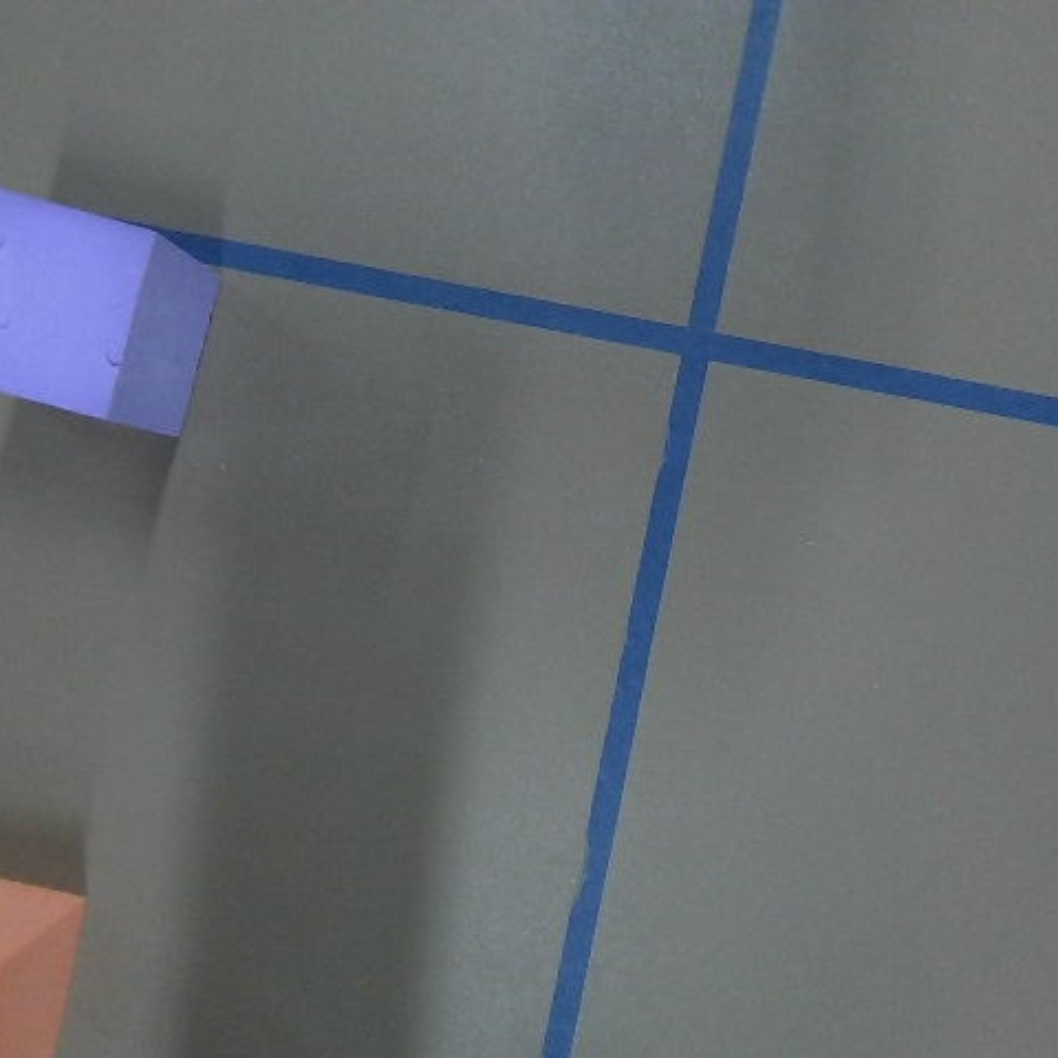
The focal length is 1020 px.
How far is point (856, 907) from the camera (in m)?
0.363
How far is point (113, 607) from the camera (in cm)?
36.9
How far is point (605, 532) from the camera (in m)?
0.366
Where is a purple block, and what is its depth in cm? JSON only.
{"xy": [73, 309], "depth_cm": 31.0}
